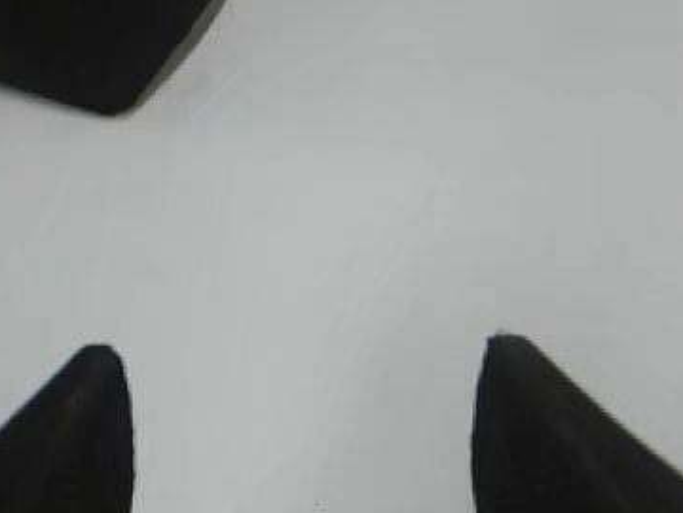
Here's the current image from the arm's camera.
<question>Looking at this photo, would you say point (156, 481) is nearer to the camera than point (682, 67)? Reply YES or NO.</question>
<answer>YES.</answer>
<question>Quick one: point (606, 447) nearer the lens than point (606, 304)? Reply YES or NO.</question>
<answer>YES.</answer>
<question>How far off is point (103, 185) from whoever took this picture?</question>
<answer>Around 41.0 centimeters.</answer>
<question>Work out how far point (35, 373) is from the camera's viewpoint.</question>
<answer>Around 36.3 centimeters.</answer>
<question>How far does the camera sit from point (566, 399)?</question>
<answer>Around 10.2 centimeters.</answer>
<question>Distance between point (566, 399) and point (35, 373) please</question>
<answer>Around 29.9 centimeters.</answer>
